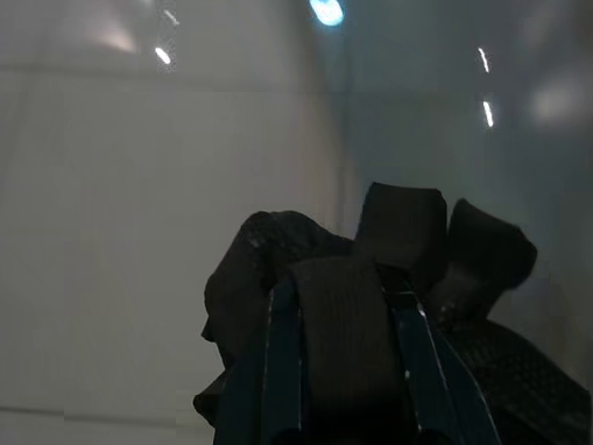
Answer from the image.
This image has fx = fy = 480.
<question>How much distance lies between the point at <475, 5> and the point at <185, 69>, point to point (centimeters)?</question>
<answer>59.3 cm.</answer>
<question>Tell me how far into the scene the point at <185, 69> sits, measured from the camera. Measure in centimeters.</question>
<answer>84.1 cm.</answer>
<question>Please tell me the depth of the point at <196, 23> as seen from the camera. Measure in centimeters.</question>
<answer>88.3 cm.</answer>
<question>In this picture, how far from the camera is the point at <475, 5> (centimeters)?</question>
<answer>94.6 cm.</answer>
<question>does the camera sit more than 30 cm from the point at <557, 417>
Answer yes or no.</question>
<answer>No.</answer>
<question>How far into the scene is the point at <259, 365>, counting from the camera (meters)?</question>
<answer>0.077 m.</answer>
